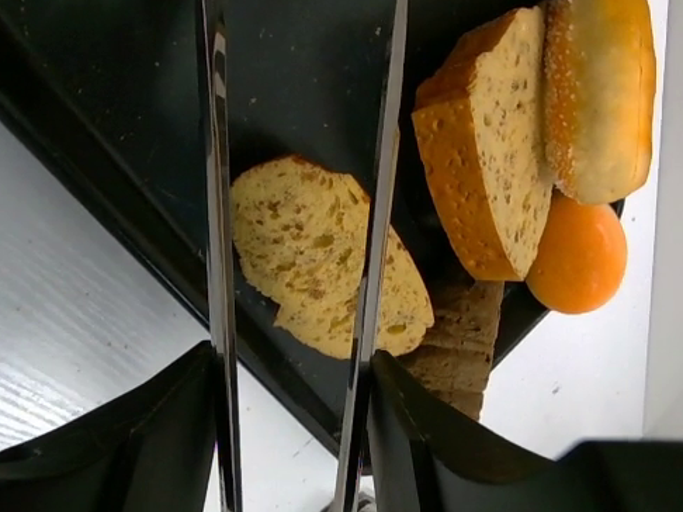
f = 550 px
quick q: the surface at (533, 107) under 7 inches from the cam? True or false?
False.
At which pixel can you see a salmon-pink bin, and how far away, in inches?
There isn't a salmon-pink bin in this view.
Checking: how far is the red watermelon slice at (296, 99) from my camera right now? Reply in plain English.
I can't tell, because I don't see any red watermelon slice.
what depth is the bread slice at (321, 269) at
Reply in plain English.
The camera is 8.3 inches from the bread slice at (321, 269).
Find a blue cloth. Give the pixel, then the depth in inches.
I don't see any blue cloth in this image.
